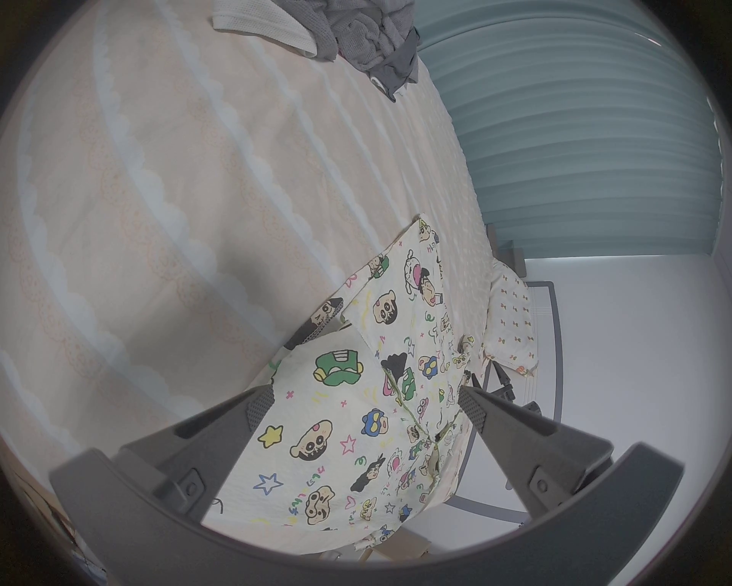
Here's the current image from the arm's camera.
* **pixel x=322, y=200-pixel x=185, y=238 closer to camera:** Pixel x=185, y=238
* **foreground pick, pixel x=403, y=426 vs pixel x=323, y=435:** Pixel x=323, y=435
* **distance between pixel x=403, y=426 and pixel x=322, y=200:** 12.9 in
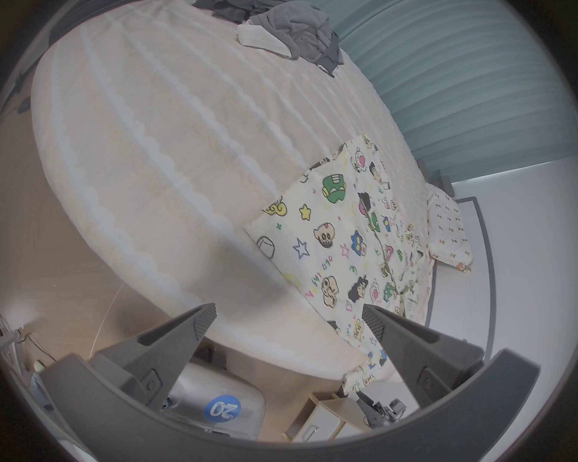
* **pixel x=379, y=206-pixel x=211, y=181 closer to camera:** Pixel x=211, y=181
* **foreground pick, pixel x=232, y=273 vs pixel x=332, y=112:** Pixel x=232, y=273
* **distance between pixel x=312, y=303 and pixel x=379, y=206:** 11.5 in
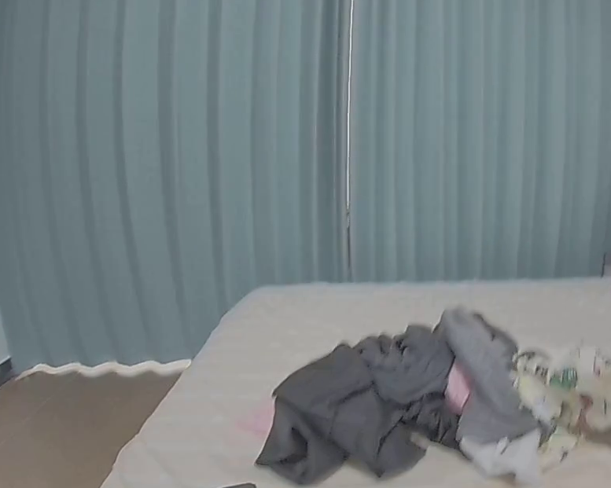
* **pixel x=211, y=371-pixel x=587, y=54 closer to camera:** Pixel x=211, y=371
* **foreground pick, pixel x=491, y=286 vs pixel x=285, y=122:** Pixel x=491, y=286
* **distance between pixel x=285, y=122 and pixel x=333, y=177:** 11.0 in
